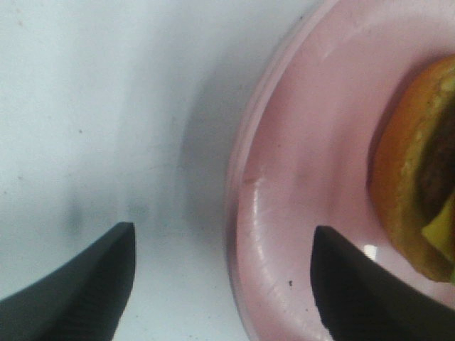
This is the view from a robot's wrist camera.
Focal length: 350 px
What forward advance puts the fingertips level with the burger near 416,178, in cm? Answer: roughly 2.0 centimeters
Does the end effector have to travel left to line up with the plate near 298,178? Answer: no
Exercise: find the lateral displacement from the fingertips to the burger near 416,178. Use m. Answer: right by 0.071 meters
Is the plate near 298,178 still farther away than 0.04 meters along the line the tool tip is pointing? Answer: no
